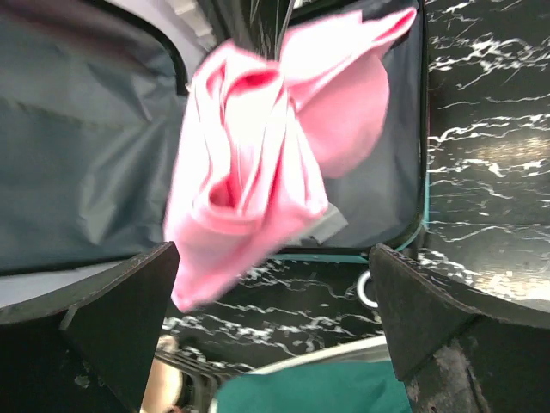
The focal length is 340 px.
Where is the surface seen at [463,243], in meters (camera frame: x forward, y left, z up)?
(0.423, -0.238, -0.044)

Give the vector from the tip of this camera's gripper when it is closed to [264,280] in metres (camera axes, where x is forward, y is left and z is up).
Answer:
(0.411, 0.018, -0.098)

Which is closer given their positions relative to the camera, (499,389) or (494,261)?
(499,389)

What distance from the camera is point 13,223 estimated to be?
1.557ft

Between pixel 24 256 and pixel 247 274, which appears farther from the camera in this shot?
pixel 247 274

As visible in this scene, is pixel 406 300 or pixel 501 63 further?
pixel 501 63

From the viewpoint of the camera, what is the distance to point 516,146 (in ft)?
1.397

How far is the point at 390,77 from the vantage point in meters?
0.532

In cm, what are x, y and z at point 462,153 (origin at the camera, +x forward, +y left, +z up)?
(45.8, -25.7, 7.7)

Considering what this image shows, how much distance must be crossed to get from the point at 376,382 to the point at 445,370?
260 mm

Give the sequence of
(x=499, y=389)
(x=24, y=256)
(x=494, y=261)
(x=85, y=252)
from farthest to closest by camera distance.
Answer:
(x=85, y=252), (x=24, y=256), (x=494, y=261), (x=499, y=389)

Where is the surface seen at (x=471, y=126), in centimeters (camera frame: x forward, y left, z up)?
(46.4, -27.2, 11.5)

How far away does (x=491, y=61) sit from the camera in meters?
0.478

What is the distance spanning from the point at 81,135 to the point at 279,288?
1.414 ft

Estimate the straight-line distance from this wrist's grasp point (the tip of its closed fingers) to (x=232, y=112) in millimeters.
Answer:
67

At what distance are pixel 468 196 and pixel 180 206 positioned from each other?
0.416 meters

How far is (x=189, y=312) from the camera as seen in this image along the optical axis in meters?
0.622

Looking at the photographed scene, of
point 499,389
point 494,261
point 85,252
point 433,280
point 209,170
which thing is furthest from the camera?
point 85,252

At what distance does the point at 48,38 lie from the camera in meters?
0.534

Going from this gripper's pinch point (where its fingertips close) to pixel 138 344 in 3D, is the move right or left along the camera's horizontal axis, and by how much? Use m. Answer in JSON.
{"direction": "left", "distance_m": 0.044}

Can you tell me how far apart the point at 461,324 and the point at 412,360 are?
34 millimetres

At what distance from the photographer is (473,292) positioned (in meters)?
0.093

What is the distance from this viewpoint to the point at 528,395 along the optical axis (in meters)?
0.061

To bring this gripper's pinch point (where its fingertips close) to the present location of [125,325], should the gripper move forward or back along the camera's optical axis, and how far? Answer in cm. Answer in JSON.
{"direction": "back", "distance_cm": 4.9}

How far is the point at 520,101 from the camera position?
442 millimetres

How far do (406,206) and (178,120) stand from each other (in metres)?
0.429

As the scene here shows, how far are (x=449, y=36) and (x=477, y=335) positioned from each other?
1.937 feet
